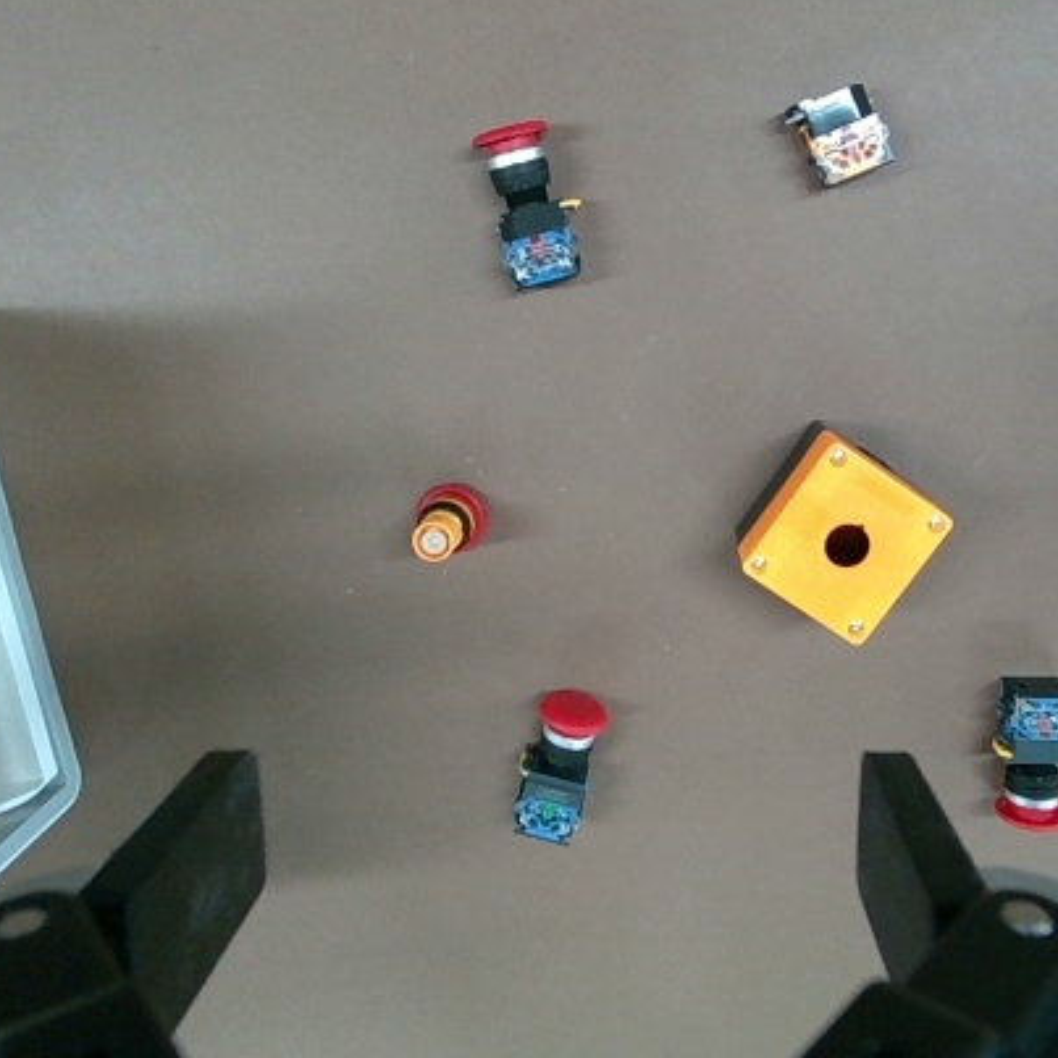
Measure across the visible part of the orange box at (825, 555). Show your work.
Actual span ≈ 8.1 cm
Edges: (790, 605), (887, 468)
Span in the image = √((887 − 790)² + (605 − 468)²) = 168 px
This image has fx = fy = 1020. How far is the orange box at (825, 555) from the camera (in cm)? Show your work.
Distance from the camera = focal length × actual span ÷ span in the image = 1020 × 8.1 ÷ 168 = 49.2 cm
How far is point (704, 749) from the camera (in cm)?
57.6
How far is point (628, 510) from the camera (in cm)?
54.9
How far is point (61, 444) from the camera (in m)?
0.55
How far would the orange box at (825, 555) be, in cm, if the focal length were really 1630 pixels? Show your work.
Distance from the camera = focal length × actual span ÷ span in the image = 1630 × 8.1 ÷ 168 = 78.6 cm
